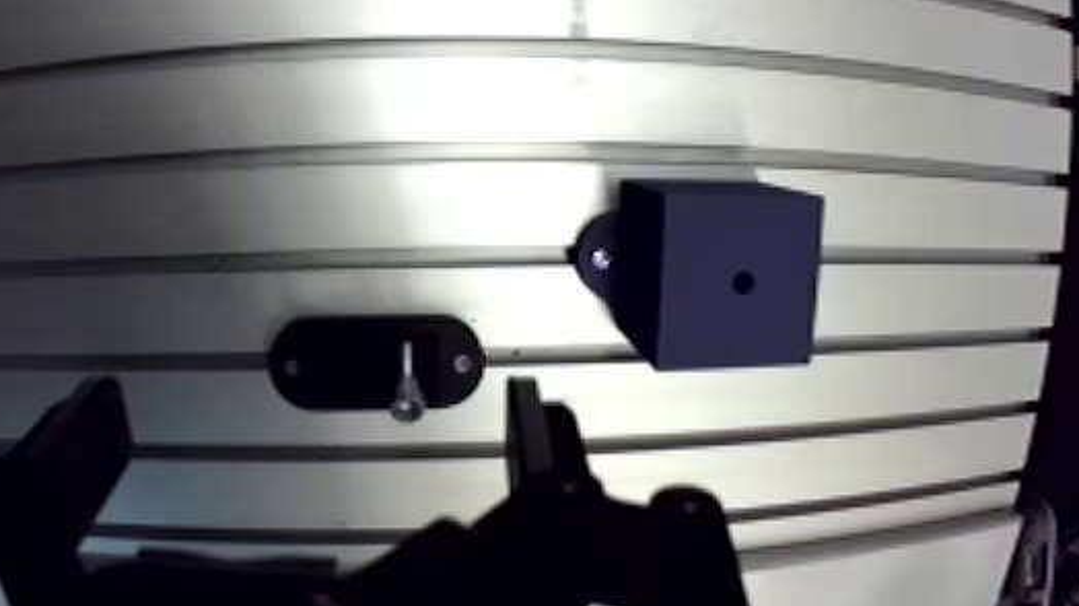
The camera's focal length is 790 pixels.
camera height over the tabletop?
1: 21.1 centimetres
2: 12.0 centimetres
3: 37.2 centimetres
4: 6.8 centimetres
3

